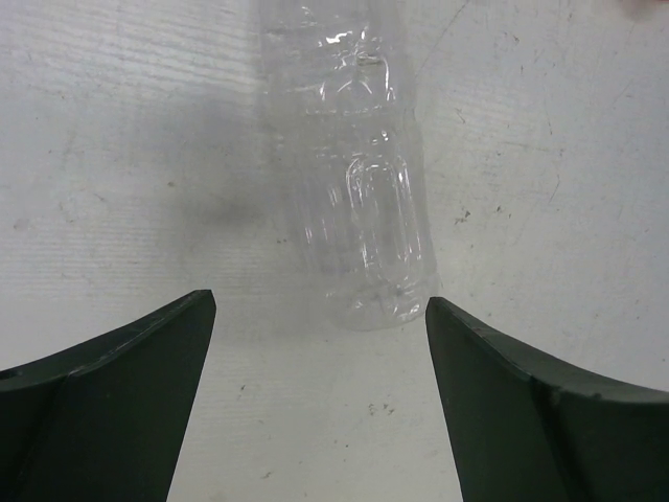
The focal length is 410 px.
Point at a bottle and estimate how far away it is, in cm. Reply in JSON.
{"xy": [336, 60], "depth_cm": 21.3}
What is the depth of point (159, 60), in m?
0.191
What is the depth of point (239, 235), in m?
0.230
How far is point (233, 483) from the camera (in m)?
0.286
